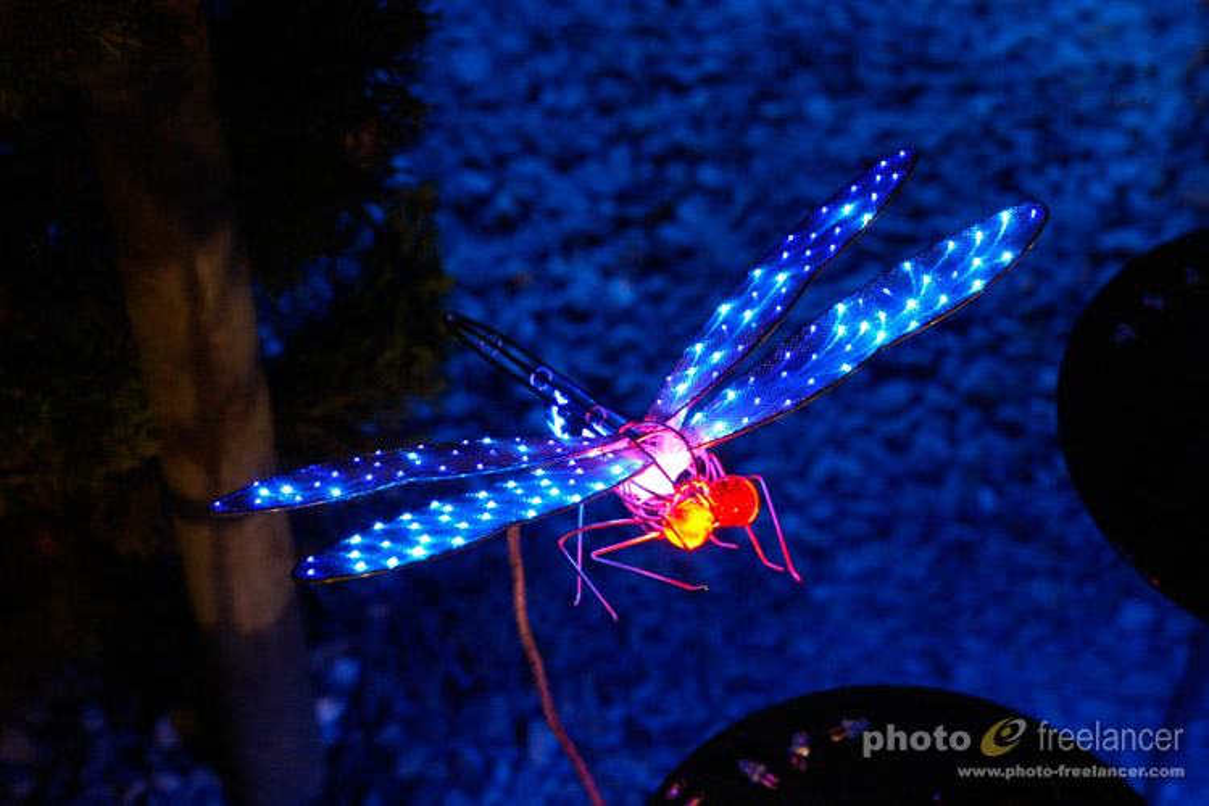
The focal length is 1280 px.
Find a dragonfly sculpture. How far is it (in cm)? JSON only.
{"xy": [669, 426], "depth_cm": 88.2}
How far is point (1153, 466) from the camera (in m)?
1.027
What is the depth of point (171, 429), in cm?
117.1
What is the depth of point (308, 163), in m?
1.202
